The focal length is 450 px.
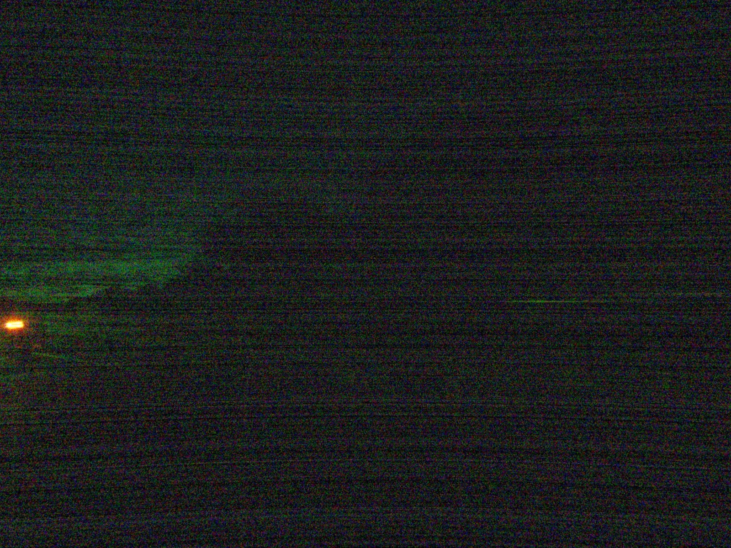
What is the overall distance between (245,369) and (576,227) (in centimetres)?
3110

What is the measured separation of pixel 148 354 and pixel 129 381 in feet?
10.5

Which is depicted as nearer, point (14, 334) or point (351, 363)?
point (351, 363)

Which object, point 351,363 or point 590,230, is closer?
point 351,363

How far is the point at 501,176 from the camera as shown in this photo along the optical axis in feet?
32.0

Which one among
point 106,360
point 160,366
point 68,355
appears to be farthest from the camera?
point 68,355

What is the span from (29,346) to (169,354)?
2.85 m

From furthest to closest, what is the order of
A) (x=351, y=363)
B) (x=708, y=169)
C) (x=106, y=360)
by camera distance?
(x=708, y=169) → (x=106, y=360) → (x=351, y=363)

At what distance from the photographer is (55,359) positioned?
9.74m

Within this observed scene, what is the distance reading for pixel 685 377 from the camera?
300 inches

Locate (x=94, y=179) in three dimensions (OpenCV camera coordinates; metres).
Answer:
(-15.30, -5.14, 26.11)

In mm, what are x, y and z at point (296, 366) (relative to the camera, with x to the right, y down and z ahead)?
(-1348, 1762, 8868)

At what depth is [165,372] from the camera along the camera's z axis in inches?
322

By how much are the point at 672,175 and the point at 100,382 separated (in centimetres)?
3227

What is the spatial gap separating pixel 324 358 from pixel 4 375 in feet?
19.1

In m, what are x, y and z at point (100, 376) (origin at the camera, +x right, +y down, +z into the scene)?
(-4.59, 1.70, 7.95)

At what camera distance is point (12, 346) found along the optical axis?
6.68m

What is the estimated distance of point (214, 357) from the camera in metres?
10.2

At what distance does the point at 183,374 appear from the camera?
7.97m

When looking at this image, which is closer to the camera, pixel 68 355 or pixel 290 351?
pixel 290 351

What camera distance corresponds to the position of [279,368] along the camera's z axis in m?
8.38

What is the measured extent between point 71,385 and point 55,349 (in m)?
5.18

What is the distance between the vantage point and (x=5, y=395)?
6537 millimetres
